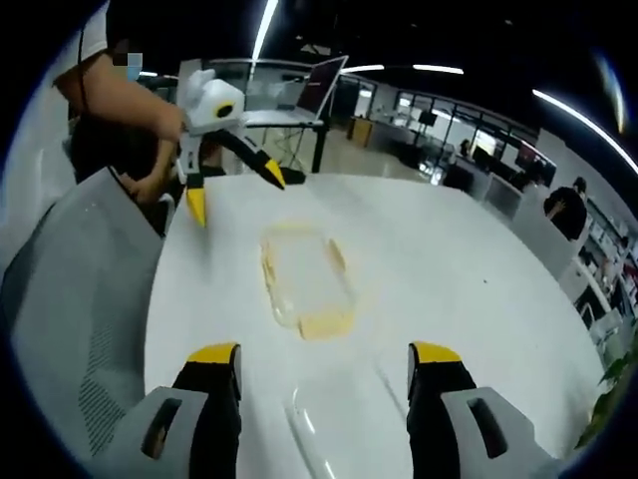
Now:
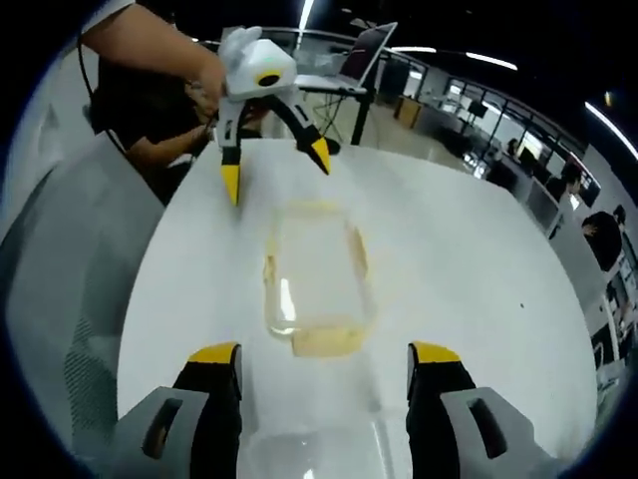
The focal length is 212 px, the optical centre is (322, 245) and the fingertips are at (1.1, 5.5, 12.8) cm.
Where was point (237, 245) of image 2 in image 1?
[236, 266]
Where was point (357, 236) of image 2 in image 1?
[334, 247]
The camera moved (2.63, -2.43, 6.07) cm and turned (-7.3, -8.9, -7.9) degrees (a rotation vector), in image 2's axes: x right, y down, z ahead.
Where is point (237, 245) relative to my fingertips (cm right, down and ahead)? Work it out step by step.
Same point in image 1: (236, 266)
Lens distortion: small
With the camera's turn undone = (236, 266) rotated by (7.3, 8.9, 7.9) degrees = (272, 229)
Parallax in x = 272 - 237 = 35 px
Pixels from centre = 272 - 322 = -50 px
Depth = (focal length * move right - pixels from centre * move ahead) / parallax = (212 * 2.63 - (-50) * 6.07) / 35 = (557.56 - (-303.5)) / 35 = 861.06 / 35 = 24.6 cm
Right of the camera ≈ -10.4 cm
Down from the camera ≈ 0.0 cm
From the fingertips = (right, down, depth) - fingertips = (-10.4, 0.0, 24.6) - (1.1, 5.5, 12.8) = (-11.5, -5.5, 11.8) cm
Between the fingers? no
